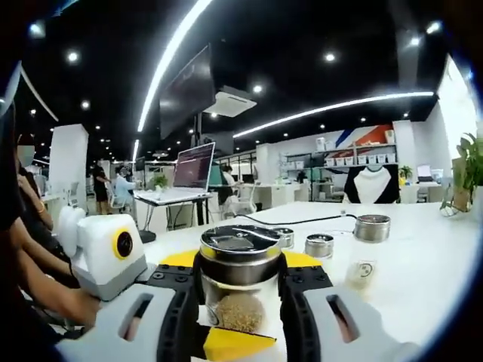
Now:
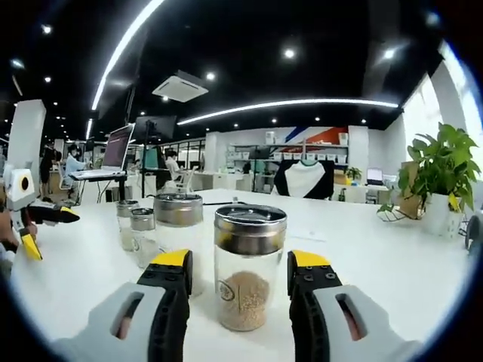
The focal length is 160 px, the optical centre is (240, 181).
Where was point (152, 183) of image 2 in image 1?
[214, 200]
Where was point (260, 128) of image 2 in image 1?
[309, 135]
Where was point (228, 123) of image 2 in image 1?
[278, 133]
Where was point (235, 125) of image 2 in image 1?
[285, 135]
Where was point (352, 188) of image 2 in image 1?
[406, 187]
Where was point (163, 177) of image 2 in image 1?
[224, 193]
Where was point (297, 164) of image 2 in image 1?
[364, 171]
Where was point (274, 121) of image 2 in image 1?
[322, 126]
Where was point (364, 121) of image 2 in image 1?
[405, 114]
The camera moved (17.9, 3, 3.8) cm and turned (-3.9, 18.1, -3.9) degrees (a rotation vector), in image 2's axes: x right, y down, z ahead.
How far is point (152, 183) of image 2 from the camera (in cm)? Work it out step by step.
In image 1: (214, 200)
Lens distortion: too large to triangulate
Depth ≈ 198.3 cm
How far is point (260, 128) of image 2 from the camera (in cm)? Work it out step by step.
In image 1: (309, 135)
Lens distortion: too large to triangulate
Depth ≈ 557.5 cm
